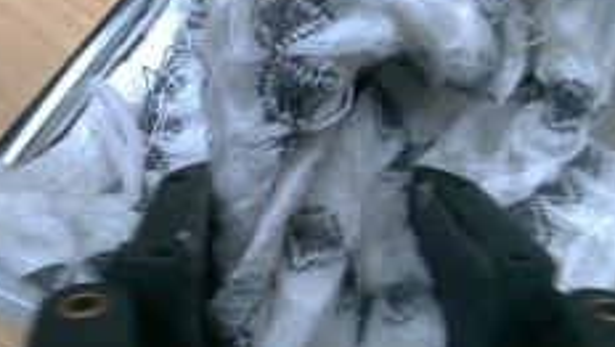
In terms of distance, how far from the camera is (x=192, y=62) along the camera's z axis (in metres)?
0.111

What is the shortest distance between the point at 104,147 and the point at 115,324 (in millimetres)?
49

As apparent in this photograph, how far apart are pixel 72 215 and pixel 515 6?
0.083m

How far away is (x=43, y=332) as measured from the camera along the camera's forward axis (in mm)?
61

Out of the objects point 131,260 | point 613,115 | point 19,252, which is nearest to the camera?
point 131,260

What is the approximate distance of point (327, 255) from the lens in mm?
85

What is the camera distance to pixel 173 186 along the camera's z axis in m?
0.089

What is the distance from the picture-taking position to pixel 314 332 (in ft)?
0.270

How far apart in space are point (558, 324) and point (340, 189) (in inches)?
1.35

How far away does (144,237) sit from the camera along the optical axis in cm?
7.4

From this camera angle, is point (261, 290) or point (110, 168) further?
point (110, 168)

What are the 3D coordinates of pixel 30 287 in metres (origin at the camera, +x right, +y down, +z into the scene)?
(-0.045, 0.019, 0.091)

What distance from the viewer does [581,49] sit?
104 mm

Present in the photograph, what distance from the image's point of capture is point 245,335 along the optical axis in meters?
0.079

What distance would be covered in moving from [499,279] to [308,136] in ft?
0.107

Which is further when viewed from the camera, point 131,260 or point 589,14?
point 589,14

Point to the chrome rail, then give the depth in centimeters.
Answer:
(70, 88), 12.2 centimeters

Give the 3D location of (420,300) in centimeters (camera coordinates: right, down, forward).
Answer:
(1.6, 1.9, 8.5)
